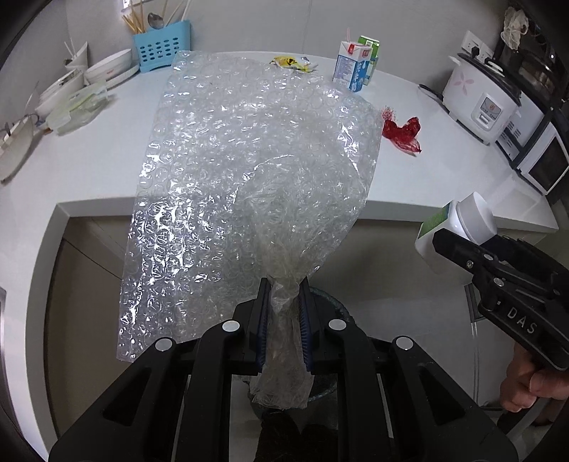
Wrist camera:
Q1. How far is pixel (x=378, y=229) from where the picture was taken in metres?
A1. Somewhere near 0.295m.

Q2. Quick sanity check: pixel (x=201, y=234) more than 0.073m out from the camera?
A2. Yes.

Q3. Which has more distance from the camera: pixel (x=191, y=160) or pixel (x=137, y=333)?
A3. Pixel (x=191, y=160) is farther.

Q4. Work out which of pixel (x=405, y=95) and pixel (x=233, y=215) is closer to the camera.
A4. Pixel (x=233, y=215) is closer to the camera.

